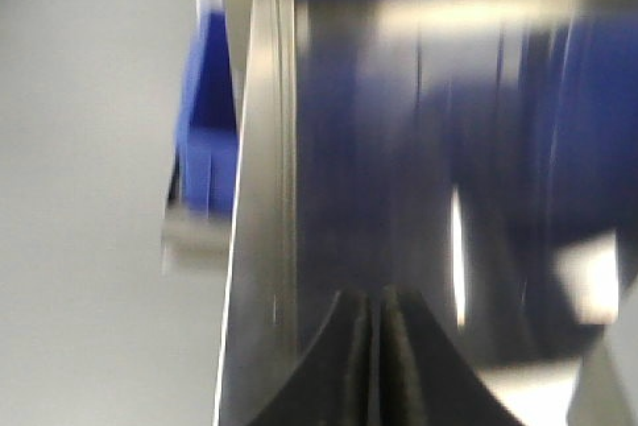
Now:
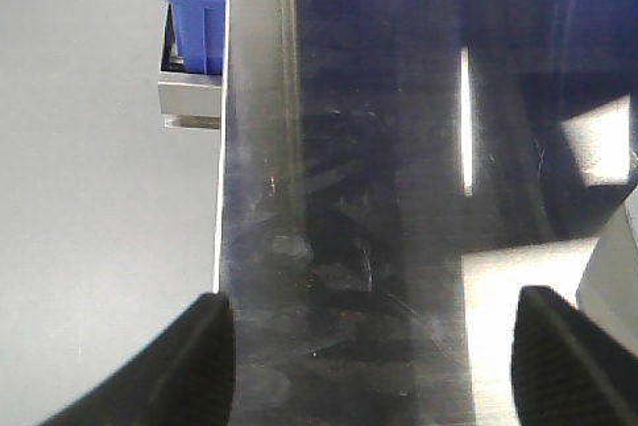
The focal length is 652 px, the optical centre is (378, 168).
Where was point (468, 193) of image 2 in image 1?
[461, 324]
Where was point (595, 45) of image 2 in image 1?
[574, 193]
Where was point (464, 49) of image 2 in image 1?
[454, 198]
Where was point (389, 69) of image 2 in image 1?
[385, 213]
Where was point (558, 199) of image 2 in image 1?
[547, 336]
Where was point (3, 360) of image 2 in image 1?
out of view
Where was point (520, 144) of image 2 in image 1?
[508, 283]
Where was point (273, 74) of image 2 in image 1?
[278, 218]
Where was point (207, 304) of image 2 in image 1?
on the gripper
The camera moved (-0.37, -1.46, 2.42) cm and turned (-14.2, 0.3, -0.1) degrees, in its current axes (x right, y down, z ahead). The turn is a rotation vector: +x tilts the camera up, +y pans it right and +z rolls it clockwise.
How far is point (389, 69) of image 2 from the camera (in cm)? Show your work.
Match in image 1: (385, 213)
Lens distortion: small
Without the rotation = (385, 213) rotated by (14.2, -0.3, 0.1) degrees = (382, 50)
Parallax in y = 50 - 69 = -19 px
Pixels from centre = 50 - 168 = -118 px
Depth = (focal length * move down - pixels from centre * move ahead) / parallax = (652 * (-1.46) - (-118) * 2.42) / (-19) = (-951.92 - (-285.56)) / (-19) = -666.36 / (-19) = 35.1 cm
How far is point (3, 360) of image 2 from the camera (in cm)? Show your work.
Match in image 1: out of view, so can't triangulate
Estimated depth ~ 101.8 cm
